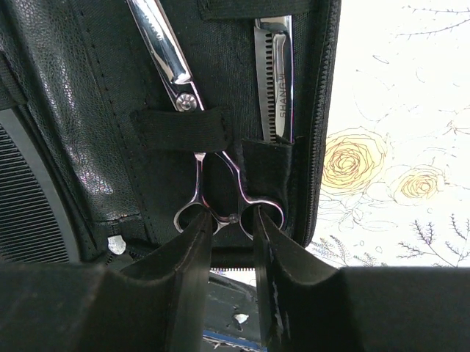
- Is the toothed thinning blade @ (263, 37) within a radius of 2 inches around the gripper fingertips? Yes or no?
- No.
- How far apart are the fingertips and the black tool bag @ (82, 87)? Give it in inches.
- 3 inches.
